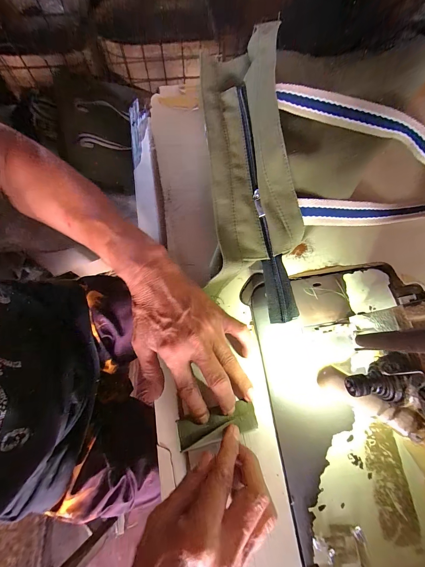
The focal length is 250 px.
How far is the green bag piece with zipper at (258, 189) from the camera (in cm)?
29.2
